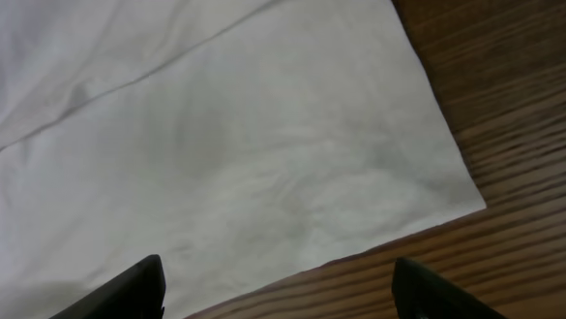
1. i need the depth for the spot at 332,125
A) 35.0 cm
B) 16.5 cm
B)
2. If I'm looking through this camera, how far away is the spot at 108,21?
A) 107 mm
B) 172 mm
B)
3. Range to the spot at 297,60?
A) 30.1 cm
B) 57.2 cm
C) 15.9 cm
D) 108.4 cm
C)
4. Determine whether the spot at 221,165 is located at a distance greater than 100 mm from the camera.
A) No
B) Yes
B)
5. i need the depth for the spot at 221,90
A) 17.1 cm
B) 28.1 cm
A)
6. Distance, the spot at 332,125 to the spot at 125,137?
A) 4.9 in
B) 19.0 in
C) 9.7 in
A)
